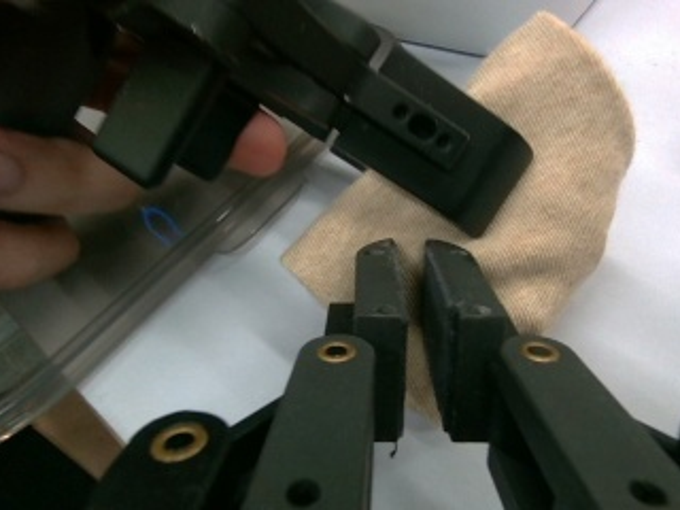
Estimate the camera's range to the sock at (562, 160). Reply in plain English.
Judging by eye, the sock at (562, 160) is 10.3 centimeters from the camera.

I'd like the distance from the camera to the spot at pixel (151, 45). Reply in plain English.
The spot at pixel (151, 45) is at a depth of 9.4 centimeters.

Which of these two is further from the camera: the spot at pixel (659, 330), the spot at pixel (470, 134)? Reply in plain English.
Of the spot at pixel (659, 330) and the spot at pixel (470, 134), the more distant from the viewpoint is the spot at pixel (659, 330).

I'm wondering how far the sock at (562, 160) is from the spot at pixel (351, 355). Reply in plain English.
A straight line from the spot at pixel (351, 355) to the sock at (562, 160) would be 7.1 centimeters long.

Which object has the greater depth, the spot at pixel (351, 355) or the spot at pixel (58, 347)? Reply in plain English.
Comparing the spot at pixel (351, 355) with the spot at pixel (58, 347), the object at greater depth is the spot at pixel (58, 347).

